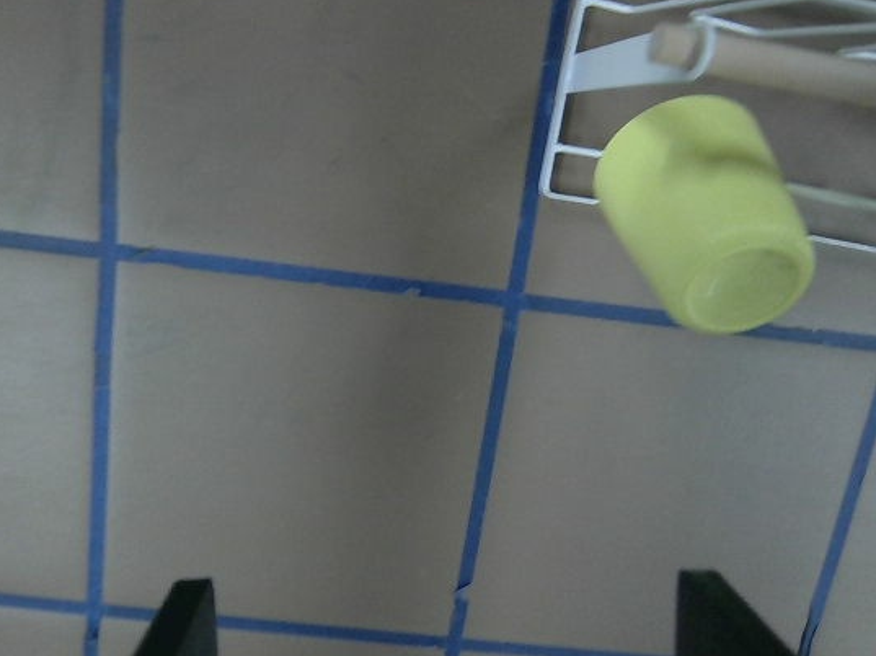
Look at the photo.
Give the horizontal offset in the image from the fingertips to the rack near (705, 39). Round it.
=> Right 4 inches.
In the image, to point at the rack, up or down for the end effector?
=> Up.
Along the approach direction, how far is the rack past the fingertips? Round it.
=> 4 inches.
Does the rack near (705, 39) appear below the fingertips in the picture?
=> No.
